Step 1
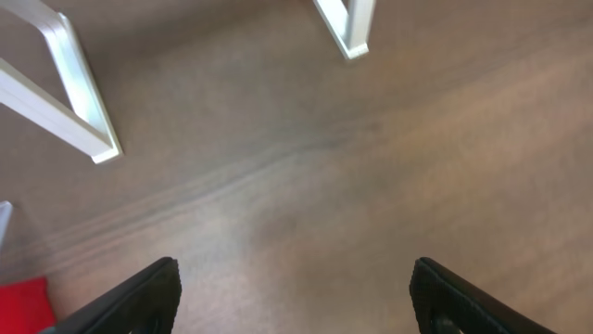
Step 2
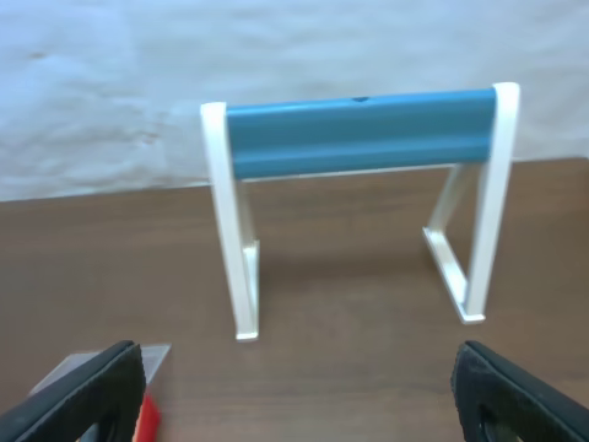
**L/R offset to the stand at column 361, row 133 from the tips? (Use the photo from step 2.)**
0.056 m right.

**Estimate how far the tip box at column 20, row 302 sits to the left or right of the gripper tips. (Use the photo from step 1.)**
0.232 m left.

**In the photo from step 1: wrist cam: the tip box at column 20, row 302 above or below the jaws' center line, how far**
0.145 m down.

